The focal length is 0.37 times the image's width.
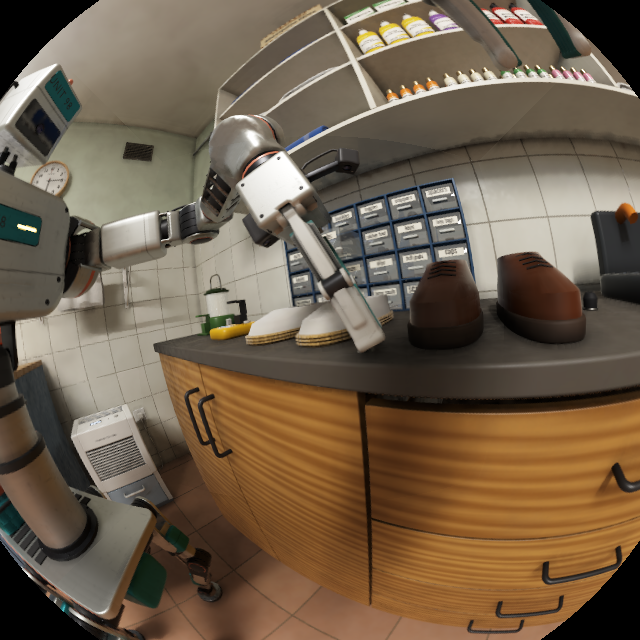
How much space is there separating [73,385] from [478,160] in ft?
6.856

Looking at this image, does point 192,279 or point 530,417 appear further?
point 192,279

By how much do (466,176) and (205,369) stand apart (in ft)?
2.790

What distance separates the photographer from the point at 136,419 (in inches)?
41.71

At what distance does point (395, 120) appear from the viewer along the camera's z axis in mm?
409

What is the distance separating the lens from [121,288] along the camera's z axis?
1.065 m

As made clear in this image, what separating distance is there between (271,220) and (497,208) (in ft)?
2.205

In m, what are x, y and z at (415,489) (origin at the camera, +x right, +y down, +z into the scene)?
(0.100, 0.177, 0.186)

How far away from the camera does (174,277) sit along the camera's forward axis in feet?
4.500

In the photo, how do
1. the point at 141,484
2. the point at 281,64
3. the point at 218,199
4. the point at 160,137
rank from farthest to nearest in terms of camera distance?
the point at 160,137 > the point at 141,484 > the point at 281,64 > the point at 218,199

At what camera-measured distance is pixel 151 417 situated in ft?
3.782

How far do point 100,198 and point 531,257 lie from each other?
1.921 m

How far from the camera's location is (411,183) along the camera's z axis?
0.622 meters

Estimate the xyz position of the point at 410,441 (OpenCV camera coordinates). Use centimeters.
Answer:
(8.3, 11.2, 18.5)

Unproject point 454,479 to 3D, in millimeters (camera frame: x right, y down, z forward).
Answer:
(128, 152, 160)

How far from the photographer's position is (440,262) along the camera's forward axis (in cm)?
27.6

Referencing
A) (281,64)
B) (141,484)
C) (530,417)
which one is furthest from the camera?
(141,484)

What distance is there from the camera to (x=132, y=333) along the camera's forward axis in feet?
3.676

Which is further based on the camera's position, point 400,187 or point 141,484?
point 141,484

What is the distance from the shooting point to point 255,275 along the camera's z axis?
3.653ft

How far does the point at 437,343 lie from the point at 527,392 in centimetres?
9.0

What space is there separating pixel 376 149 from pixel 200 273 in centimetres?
137.3

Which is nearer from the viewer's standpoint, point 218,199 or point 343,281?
point 343,281
